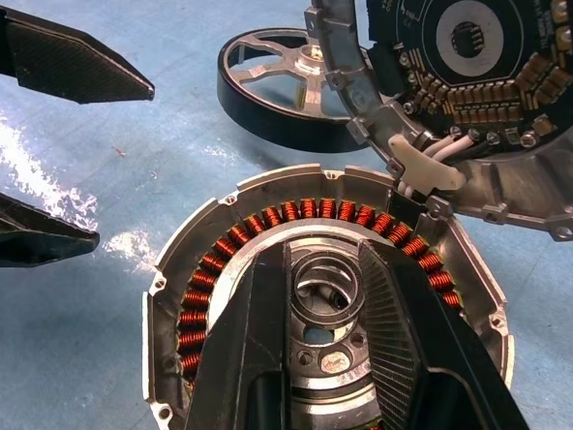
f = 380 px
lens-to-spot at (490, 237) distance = 15.1 cm
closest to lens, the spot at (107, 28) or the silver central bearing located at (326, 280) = The silver central bearing located at (326, 280)
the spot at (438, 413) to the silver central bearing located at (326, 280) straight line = 5.5 cm
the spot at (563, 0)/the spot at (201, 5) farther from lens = The spot at (201, 5)
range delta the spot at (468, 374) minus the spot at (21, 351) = -8.0 cm
